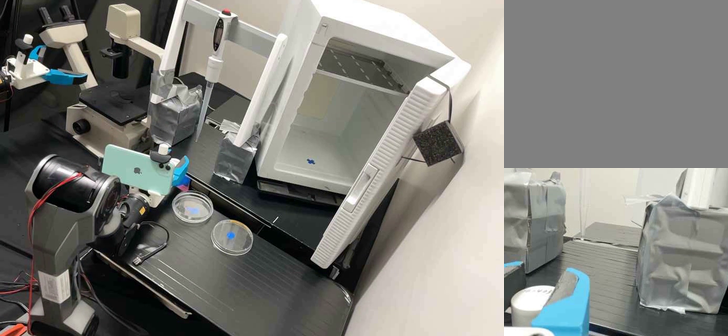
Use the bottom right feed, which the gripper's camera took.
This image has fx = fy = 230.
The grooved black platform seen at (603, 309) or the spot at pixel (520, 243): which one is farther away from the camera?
spot at pixel (520, 243)
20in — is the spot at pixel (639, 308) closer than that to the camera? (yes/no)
Yes.
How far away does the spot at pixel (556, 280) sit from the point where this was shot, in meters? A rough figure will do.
0.29
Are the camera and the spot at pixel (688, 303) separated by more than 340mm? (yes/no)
No.
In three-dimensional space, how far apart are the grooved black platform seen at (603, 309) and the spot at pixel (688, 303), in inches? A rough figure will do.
4
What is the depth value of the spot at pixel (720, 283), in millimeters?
245
